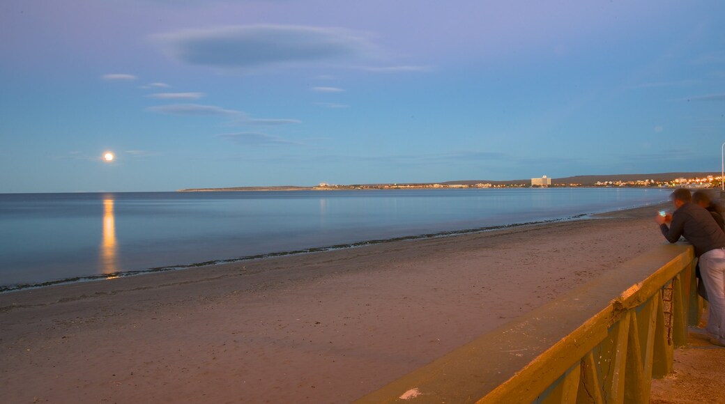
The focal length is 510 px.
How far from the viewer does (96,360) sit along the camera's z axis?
265 inches

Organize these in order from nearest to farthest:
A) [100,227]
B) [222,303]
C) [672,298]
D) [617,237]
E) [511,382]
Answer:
[511,382] → [672,298] → [222,303] → [617,237] → [100,227]

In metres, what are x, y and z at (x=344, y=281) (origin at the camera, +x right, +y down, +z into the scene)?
(-0.45, 1.92, 12.41)

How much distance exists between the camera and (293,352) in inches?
265

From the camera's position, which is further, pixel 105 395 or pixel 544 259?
pixel 544 259

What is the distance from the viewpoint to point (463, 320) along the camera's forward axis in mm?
8117

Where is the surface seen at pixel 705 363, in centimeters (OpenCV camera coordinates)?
(330, 156, 494)

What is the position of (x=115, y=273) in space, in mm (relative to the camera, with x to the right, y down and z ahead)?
(-8775, 2537, 18188)

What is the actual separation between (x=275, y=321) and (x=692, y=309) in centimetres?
588

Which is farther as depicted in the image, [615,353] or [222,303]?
[222,303]

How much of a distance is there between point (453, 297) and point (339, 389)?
480 centimetres

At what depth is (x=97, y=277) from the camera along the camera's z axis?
1727 cm

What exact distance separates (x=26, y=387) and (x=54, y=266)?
17.3m

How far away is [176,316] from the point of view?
30.2 ft

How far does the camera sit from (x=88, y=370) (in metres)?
6.35

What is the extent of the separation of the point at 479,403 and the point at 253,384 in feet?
14.7

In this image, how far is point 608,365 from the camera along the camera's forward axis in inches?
122

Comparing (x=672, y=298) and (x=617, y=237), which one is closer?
(x=672, y=298)

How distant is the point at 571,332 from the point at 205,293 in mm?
10562

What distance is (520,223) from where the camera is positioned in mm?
36344

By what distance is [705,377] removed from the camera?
15.0 feet

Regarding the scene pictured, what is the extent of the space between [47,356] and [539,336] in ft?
23.1

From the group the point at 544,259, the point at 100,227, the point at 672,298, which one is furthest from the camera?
the point at 100,227
